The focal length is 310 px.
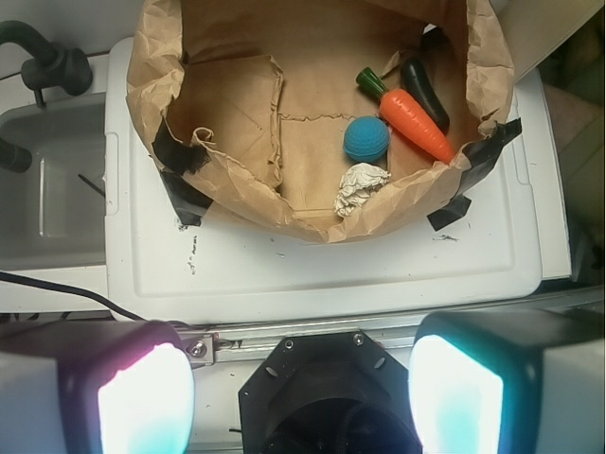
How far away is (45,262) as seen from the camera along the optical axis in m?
0.305

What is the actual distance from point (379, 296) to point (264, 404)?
13.4 cm

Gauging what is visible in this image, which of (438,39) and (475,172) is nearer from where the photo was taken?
(475,172)

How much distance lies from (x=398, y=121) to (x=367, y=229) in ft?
0.489

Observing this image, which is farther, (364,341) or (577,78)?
(577,78)

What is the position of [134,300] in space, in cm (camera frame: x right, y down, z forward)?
(-14.1, 6.3, 28.2)

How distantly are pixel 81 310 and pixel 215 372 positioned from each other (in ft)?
0.465

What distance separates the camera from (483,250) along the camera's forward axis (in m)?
0.281

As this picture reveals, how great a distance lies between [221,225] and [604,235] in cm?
50.2

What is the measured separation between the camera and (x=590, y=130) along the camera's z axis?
14.84 inches

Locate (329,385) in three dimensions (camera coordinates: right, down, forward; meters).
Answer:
(0.029, 0.108, 0.216)

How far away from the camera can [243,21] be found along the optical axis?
269mm

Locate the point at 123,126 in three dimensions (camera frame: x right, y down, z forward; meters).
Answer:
(-0.160, -0.103, 0.297)

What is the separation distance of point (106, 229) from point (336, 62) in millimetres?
272

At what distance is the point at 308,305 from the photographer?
27.9 centimetres

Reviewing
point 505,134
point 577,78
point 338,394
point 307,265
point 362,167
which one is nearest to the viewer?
point 505,134

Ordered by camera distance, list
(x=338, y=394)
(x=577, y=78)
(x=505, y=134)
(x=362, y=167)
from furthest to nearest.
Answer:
(x=577, y=78), (x=362, y=167), (x=338, y=394), (x=505, y=134)

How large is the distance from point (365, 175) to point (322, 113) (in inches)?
3.68

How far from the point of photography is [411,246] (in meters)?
0.283

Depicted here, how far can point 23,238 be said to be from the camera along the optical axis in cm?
34.3

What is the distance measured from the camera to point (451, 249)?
0.282 meters

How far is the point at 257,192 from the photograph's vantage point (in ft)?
0.542

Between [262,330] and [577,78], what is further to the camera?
[577,78]
